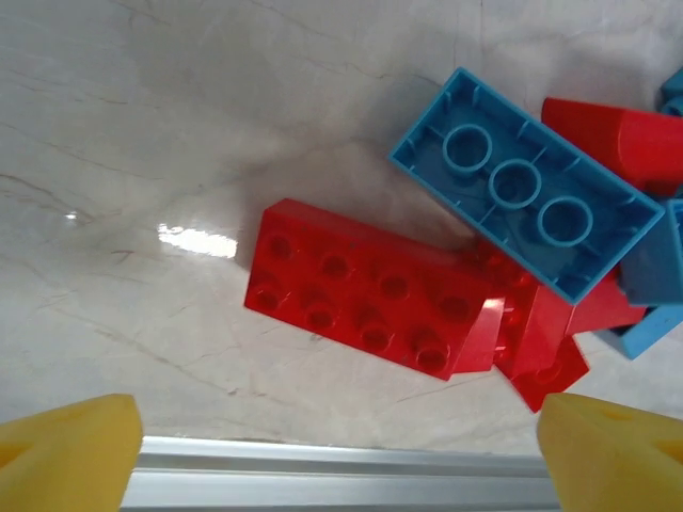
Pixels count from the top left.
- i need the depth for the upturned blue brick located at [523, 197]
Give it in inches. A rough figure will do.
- 4 inches
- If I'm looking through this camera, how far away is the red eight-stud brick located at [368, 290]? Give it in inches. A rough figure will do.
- 4 inches
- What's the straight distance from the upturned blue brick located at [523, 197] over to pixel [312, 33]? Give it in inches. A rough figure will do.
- 3 inches
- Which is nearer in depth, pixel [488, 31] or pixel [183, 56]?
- Pixel [183, 56]
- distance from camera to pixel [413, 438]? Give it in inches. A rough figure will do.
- 8 inches
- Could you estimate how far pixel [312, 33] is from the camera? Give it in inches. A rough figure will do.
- 4 inches
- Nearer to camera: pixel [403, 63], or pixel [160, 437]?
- Pixel [403, 63]
